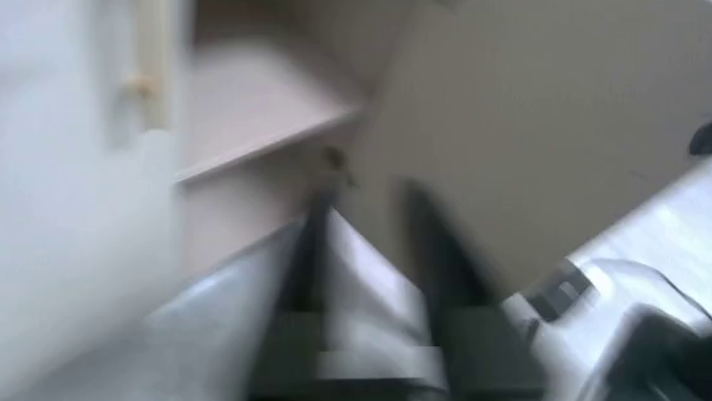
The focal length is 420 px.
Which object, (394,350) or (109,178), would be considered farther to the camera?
(394,350)

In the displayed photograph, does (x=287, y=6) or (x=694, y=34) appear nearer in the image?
(x=694, y=34)

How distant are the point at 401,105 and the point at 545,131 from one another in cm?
22.5

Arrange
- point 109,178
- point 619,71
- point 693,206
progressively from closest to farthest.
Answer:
point 109,178 → point 619,71 → point 693,206

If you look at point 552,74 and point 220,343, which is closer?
point 552,74

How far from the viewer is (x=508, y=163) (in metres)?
0.625

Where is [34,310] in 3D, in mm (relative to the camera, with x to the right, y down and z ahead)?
(-351, 120, 433)

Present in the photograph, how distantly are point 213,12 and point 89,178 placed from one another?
0.505 meters

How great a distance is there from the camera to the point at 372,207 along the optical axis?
854mm

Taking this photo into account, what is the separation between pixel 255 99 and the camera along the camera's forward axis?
63.5 centimetres

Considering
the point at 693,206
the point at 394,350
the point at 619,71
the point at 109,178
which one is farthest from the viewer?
the point at 693,206

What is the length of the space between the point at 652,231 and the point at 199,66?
1438 mm

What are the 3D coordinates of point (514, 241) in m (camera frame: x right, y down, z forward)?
(0.260, 0.068, 0.688)

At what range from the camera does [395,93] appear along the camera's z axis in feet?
2.248

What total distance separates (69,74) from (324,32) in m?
0.554

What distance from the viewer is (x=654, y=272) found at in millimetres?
1250

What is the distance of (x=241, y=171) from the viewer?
89.0 cm

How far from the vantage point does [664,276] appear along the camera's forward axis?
1.259m

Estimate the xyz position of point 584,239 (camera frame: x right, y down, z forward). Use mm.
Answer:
(328, 56, 606)

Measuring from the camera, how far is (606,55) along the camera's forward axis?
19.01 inches

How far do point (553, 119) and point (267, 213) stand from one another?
55.8 cm

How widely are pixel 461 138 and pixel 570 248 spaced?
0.230m

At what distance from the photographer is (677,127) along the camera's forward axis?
47.5 centimetres
